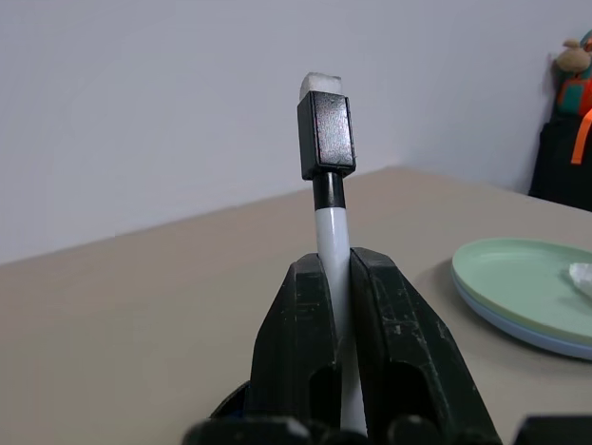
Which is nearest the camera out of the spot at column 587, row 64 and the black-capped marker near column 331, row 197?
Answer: The black-capped marker near column 331, row 197
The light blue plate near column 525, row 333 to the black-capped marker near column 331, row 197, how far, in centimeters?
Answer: About 28.5 centimeters
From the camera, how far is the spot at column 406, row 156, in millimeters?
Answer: About 836 millimeters
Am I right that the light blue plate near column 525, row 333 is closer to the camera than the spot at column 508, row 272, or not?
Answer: Yes
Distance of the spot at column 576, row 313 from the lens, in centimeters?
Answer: About 33.2 centimeters
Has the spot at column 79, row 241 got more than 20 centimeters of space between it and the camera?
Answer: Yes
